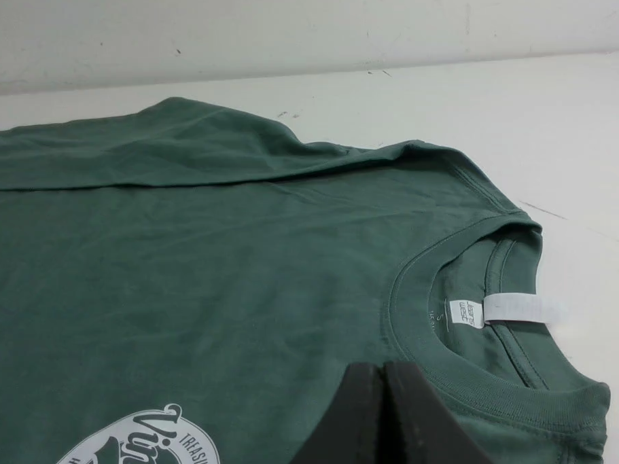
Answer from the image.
Q1. How long would a straight line from the white neck label at pixel [519, 308] to the ribbed collar at pixel [404, 291] be?
A1. Roughly 0.068 m.

Q2. From where the camera sits, does the spot at [14, 95] lie nearer than the white neck label at pixel [519, 308]? (yes/no)
A2. No.

Q3. quick check: the spot at [372, 456] or the spot at [358, 37] closer to cam?
A3. The spot at [372, 456].

Q4. Does the ribbed collar at pixel [404, 291] or the spot at [176, 185] sit farther from the camera?
A4. The spot at [176, 185].

Q5. Guess how far the spot at [32, 448] is from the lens.
A5. Roughly 0.302 m.

Q6. Range to the spot at [344, 22]?
A6. Roughly 0.720 m.

Q7. Need depth of the spot at [539, 422] from the camera.
A7. Roughly 0.275 m.

